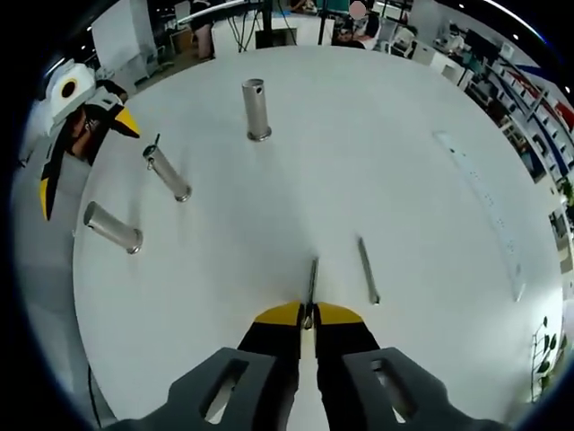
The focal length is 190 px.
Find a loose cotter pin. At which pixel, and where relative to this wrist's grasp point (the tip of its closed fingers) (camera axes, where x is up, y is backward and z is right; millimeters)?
[367,269], offset (24, -9, 48)

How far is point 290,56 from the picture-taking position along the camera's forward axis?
0.319 metres

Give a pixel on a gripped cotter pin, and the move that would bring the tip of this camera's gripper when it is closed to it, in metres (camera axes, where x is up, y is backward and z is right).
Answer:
(311, 282), offset (0.018, -0.003, 0.005)

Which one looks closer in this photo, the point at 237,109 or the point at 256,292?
the point at 256,292

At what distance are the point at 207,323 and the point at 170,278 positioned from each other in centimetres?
4.7

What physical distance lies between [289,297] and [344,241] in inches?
2.33

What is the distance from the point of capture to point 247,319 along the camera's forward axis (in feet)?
0.380

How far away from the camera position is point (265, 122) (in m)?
0.172

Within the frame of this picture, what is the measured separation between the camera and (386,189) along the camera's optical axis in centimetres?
16.5

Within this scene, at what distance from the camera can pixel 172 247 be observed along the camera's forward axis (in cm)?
13.3

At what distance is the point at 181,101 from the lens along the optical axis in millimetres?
231

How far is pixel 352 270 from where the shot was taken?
133 millimetres

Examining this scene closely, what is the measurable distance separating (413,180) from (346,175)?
77 millimetres

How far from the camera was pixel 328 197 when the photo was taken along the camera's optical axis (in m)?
0.159

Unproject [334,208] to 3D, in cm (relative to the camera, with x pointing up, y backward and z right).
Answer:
(0.9, -15.4, 2.9)

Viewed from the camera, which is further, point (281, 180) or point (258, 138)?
point (258, 138)

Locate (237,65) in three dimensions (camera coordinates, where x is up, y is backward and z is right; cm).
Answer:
(33.5, -29.4, -13.3)

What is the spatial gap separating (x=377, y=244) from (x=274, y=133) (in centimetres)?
15.1

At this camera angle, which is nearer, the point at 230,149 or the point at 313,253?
the point at 313,253
